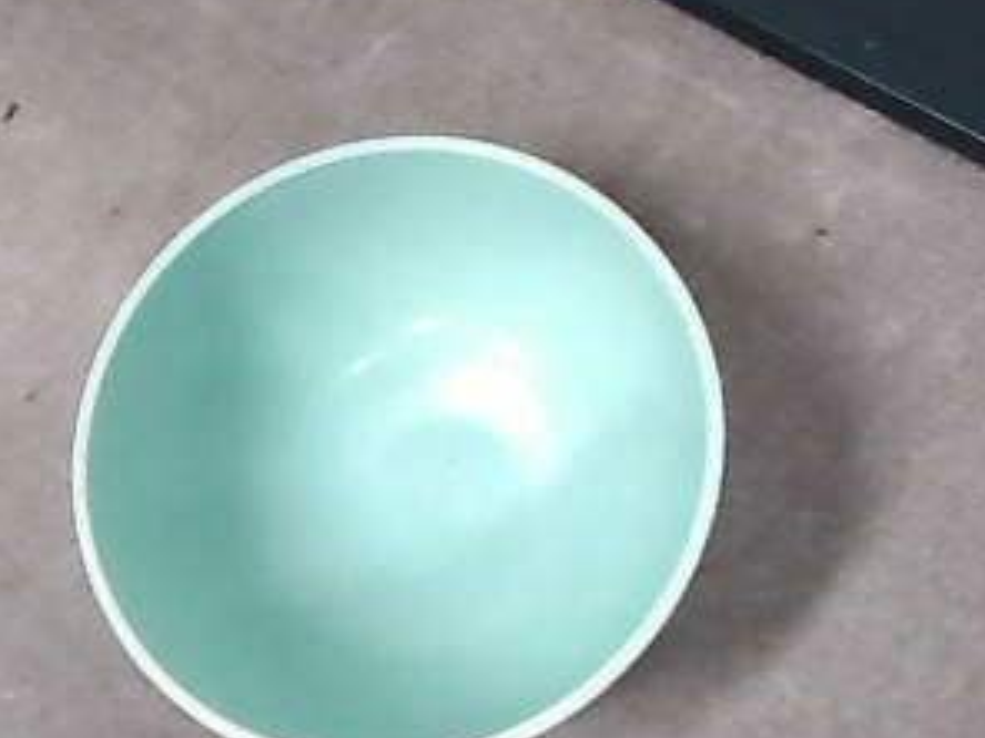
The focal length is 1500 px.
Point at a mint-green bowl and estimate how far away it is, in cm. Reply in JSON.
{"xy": [404, 420], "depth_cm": 33.2}
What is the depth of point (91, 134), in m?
0.377
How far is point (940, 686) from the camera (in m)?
0.287
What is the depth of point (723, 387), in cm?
31.5
